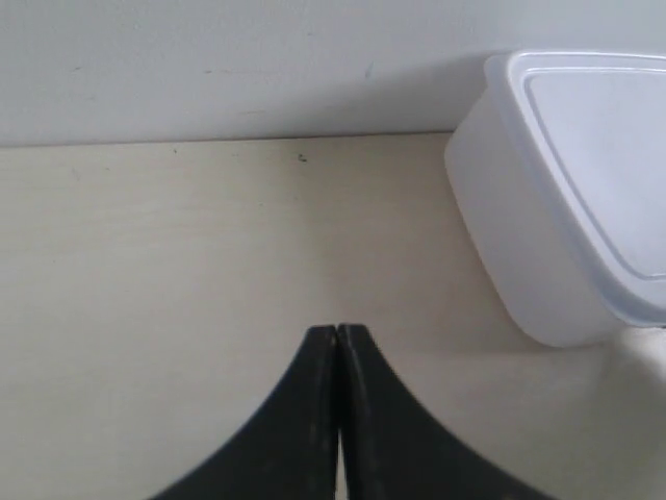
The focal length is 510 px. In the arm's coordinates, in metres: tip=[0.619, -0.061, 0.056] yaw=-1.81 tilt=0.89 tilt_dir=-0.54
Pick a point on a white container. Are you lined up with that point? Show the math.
White container: pixel (556, 158)
Spot straight below the gripper: (257, 412)
Error right in the picture ≈ 0.107 m
Error up in the picture ≈ 0.099 m
Picture right, in the arm's axes = (cos(yaw), sin(yaw)) = (cos(-1.81), sin(-1.81)) = (-0.237, -0.972)
Picture up, in the arm's axes = (-sin(yaw), cos(yaw)) = (0.972, -0.237)
Move = error right × picture right + error up × picture up = 0.107 × (-0.237, -0.972) + 0.099 × (0.972, -0.237) = (0.071, -0.127) m
Goal = tip + move = (0.619, -0.061) + (0.071, -0.127) = (0.690, -0.188) m
Length of the move = √(0.071² + (-0.127)²) = 0.145 m
Lined up (within 0.02 m)? 0.145 ≥ 0.02, so no
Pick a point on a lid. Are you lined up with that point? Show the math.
Lid: pixel (584, 115)
Spot straight below the gripper: (257, 412)
Error right in the picture ≈ 0.130 m
Error up in the picture ≈ 0.127 m
Picture right, in the arm's axes = (cos(yaw), sin(yaw)) = (cos(-1.81), sin(-1.81)) = (-0.237, -0.972)
Picture up, in the arm's axes = (-sin(yaw), cos(yaw)) = (0.972, -0.237)
Move = error right × picture right + error up × picture up = 0.130 × (-0.237, -0.972) + 0.127 × (0.972, -0.237) = (0.093, -0.156) m
Goal = tip + move = (0.619, -0.061) + (0.093, -0.156) = (0.712, -0.217) m
Length of the move = √(0.093² + (-0.156)²) = 0.182 m
Lined up (within 0.02 m)? 0.182 ≥ 0.02, so no
